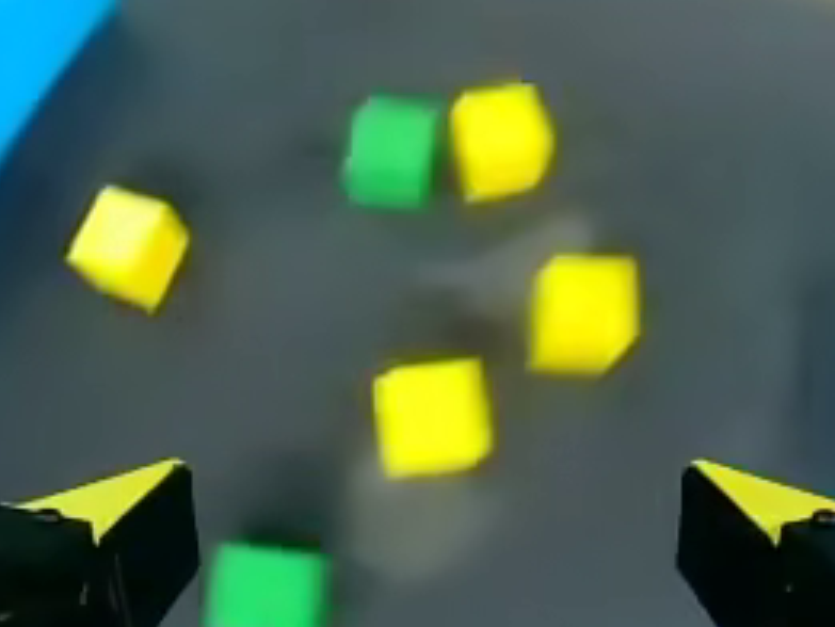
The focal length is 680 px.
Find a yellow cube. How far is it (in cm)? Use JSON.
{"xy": [500, 142], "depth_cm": 25.0}
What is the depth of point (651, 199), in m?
0.276
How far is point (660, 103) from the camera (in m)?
0.300
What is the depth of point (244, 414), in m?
0.225
